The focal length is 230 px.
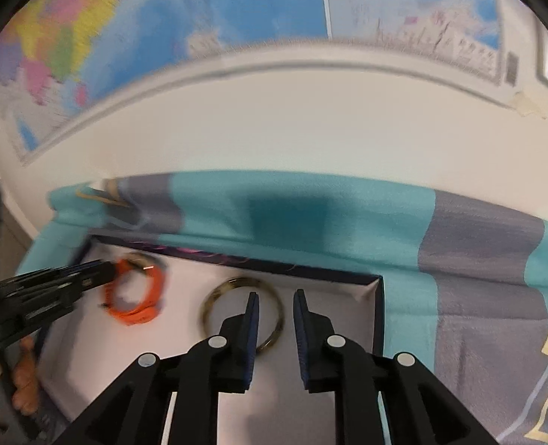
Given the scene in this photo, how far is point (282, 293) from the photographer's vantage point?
161mm

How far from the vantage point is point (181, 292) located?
173 millimetres

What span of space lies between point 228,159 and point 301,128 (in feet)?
0.25

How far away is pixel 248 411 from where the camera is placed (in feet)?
0.35

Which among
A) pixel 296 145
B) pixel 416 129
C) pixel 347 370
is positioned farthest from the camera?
pixel 296 145

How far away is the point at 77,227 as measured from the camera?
0.29 metres

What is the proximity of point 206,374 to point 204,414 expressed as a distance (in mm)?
16

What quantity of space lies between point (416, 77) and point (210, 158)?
192mm

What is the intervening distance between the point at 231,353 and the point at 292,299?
9.1cm

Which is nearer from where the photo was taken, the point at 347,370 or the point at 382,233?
the point at 347,370

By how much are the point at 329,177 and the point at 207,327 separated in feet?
0.50

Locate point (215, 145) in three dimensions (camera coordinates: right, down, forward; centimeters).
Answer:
(-5.4, -7.2, 20.1)

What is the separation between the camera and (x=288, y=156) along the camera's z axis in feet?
0.63

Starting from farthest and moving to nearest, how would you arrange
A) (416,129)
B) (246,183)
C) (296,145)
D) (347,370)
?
1. (246,183)
2. (296,145)
3. (416,129)
4. (347,370)

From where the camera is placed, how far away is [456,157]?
0.458 feet

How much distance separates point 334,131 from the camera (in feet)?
0.54

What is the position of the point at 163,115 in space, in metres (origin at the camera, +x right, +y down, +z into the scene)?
(-0.105, -0.105, 0.187)

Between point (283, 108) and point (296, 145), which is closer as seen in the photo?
point (283, 108)

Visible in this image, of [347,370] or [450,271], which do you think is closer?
[347,370]

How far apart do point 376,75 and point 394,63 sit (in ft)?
0.06

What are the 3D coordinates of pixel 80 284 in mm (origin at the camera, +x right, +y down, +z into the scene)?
(-156, 46, 132)

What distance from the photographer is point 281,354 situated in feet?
0.44

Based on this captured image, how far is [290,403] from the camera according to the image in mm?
109
